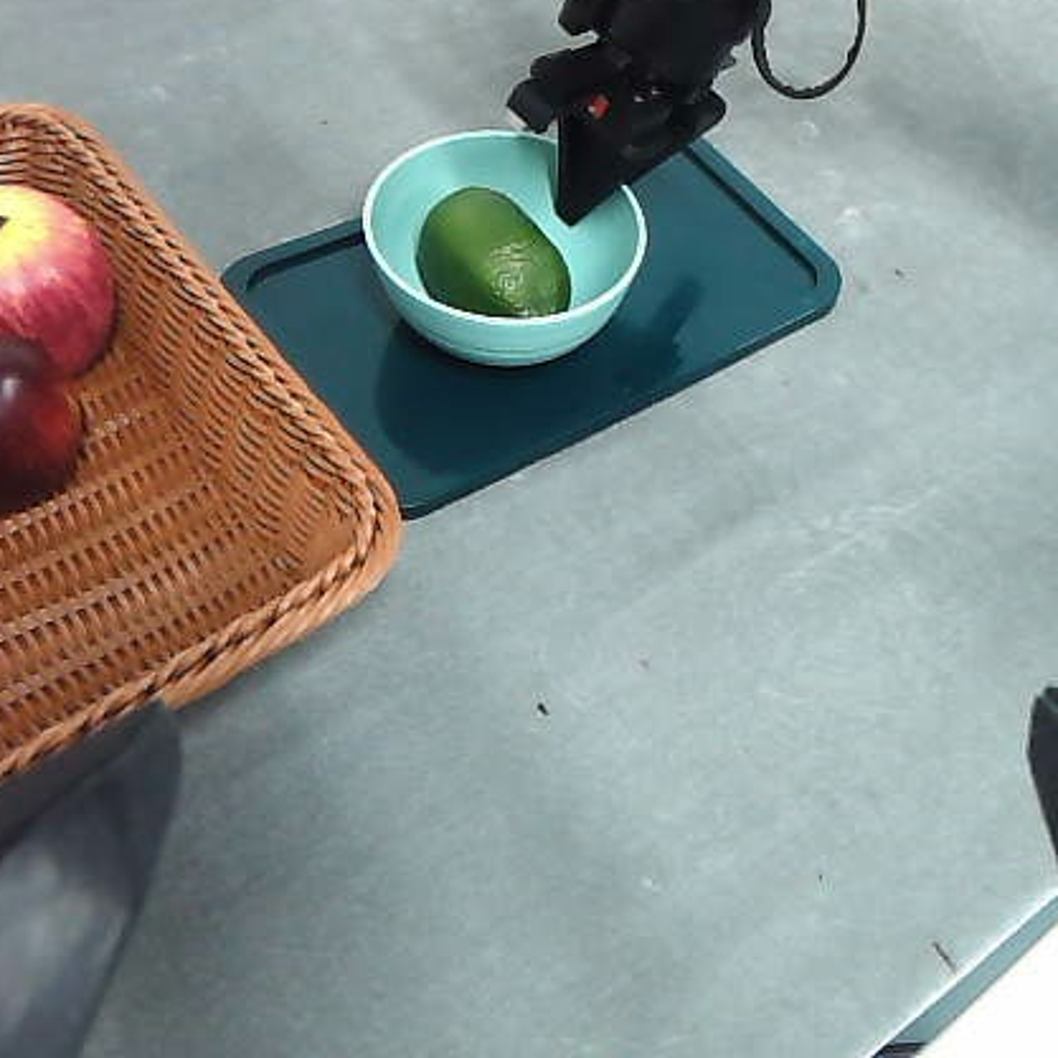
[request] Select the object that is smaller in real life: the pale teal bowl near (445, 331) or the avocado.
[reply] The avocado
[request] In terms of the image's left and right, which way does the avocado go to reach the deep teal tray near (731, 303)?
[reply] Right
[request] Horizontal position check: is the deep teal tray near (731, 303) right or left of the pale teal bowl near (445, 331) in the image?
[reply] Right
